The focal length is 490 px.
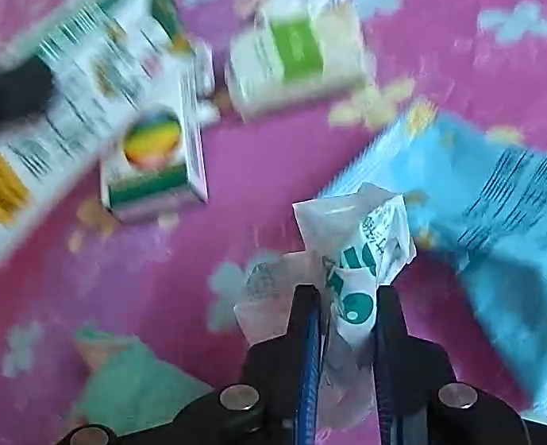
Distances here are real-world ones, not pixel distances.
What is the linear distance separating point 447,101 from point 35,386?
0.26 m

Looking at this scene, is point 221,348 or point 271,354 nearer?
point 271,354

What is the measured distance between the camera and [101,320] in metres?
0.24

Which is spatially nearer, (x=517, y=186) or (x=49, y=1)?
(x=517, y=186)

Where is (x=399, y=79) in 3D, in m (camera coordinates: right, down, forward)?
(0.063, -0.073, 0.235)

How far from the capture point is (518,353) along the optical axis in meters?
0.13

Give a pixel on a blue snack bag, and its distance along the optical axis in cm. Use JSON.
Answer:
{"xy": [521, 241], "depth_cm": 14.2}

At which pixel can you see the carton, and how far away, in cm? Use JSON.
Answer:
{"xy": [60, 90], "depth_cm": 15.4}

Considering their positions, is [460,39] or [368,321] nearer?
[368,321]

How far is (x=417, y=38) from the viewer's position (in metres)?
0.25

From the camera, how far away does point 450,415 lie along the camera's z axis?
0.231 ft

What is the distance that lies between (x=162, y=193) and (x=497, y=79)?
17.1 cm

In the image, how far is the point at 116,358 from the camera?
0.18 meters

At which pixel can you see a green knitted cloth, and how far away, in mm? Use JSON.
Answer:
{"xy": [140, 384], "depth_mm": 166}

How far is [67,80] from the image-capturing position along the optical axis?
0.15 m

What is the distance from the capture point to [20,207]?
0.15m

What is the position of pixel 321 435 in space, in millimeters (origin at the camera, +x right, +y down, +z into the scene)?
(15, 76, 162)

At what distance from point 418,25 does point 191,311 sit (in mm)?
194

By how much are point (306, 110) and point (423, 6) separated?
0.320ft

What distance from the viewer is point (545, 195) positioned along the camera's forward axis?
0.490 ft
